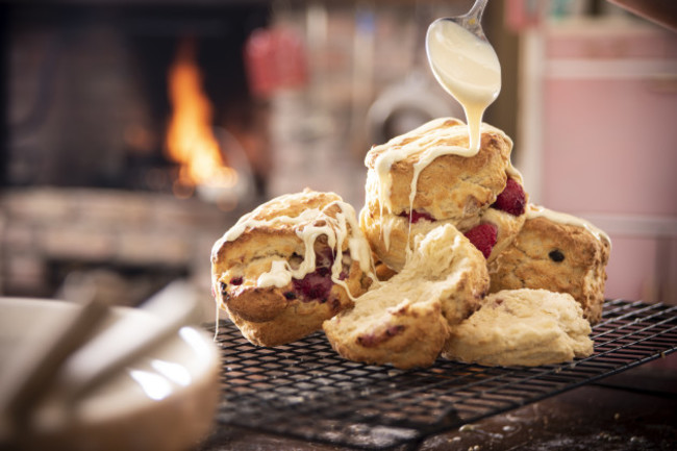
### width of the raspberry scone at <291, 266>?
roughly 7.3 cm

### What's the as-the-crow-flies distance from the scone with red raspberry at <415, 303> to the raspberry scone at <291, 266>?
roughly 7.5 cm

### Tell me how far into the scene the raspberry scone at <291, 266> sits, measured from the camera.
roughly 59.6 cm

### Compute the depth of the scone with red raspberry at <415, 303> in camera coordinates.
roughly 54.7 cm

### real length of the scone with red raspberry at <415, 303>?
roughly 7.2 cm

